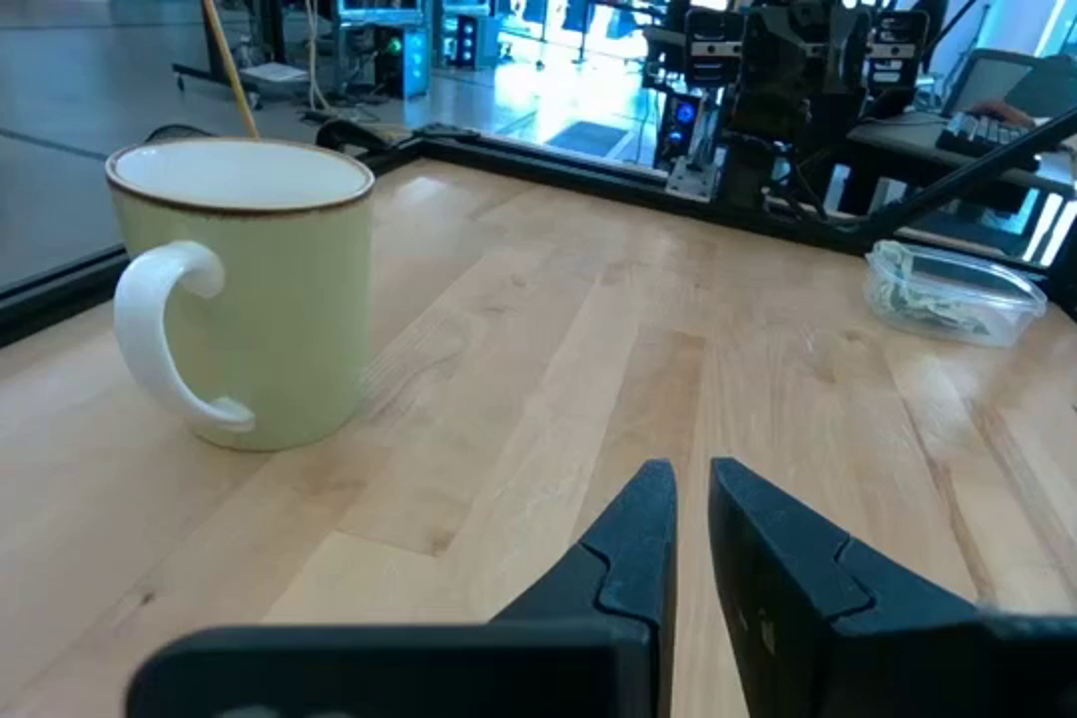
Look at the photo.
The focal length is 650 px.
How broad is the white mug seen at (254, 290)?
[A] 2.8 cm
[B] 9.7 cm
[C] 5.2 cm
[B] 9.7 cm
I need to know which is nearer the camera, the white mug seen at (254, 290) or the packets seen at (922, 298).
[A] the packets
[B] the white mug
[B] the white mug
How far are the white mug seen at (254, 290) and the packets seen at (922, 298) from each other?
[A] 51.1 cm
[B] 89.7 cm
[A] 51.1 cm
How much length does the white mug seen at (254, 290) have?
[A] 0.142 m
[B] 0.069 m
[A] 0.142 m
